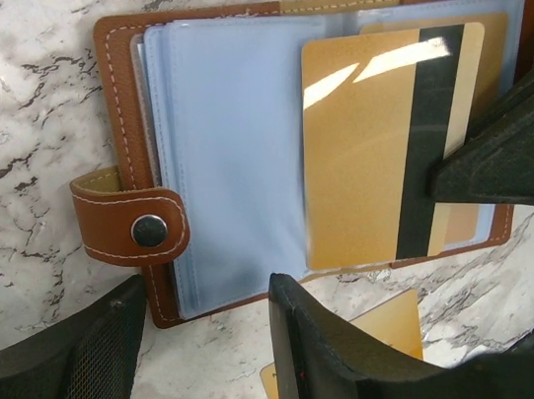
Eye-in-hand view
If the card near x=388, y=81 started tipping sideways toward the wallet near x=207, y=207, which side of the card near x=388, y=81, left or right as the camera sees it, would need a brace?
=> left
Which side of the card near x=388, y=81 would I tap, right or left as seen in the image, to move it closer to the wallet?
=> right
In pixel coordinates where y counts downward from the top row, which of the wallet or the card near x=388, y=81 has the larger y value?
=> the wallet
